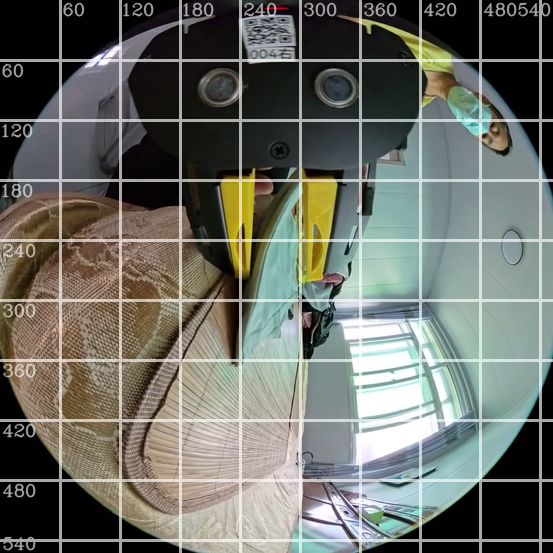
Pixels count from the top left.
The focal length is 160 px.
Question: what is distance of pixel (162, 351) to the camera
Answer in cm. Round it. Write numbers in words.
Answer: seven centimetres

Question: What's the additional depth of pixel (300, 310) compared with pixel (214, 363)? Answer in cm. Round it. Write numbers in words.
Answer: ninety-one centimetres

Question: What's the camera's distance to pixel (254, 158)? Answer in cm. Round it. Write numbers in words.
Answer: five centimetres

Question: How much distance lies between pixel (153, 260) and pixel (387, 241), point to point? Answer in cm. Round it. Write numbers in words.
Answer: three hundred nineteen centimetres

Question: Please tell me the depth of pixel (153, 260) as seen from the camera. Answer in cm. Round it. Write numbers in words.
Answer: nine centimetres

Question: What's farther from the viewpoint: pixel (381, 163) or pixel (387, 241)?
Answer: pixel (387, 241)

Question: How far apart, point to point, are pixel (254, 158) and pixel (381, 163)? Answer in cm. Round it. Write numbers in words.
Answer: three hundred two centimetres

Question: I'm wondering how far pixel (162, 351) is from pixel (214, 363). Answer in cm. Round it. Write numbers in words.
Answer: six centimetres

